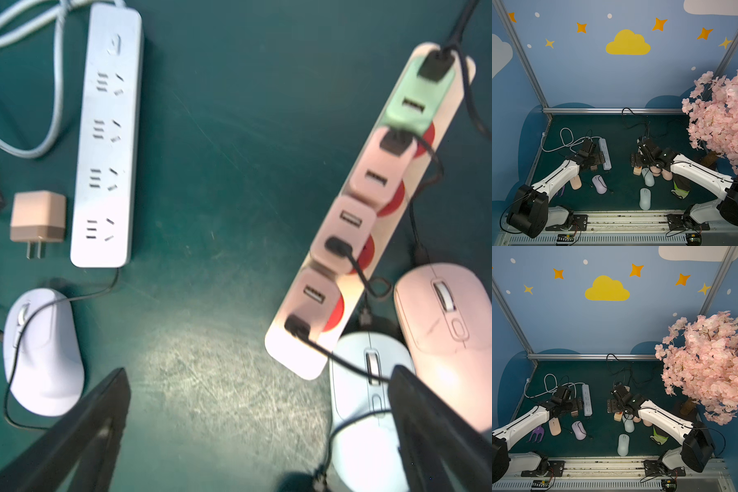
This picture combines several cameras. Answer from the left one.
(1) What distance along the pointing axis separates the jaws from the pale blue mouse at pixel x=356, y=448? Roughly is fine. Reply in plain English.
Solution: Along where the gripper points, the separation between its tips and the pale blue mouse at pixel x=356, y=448 is 5 cm.
(2) what correction lines the end effector up with the pale blue mouse at pixel x=356, y=448? horizontal and vertical
Roughly is fine. Reply in plain English.
Solution: For a straight-on approach to the pale blue mouse at pixel x=356, y=448, shift the end effector 7 cm to the right and 12 cm down.
(3) Suppose you drive the end effector forward by 3.6 cm. Would you still come up short of the cream power strip at pixel x=294, y=362? Return a boolean.
Solution: True
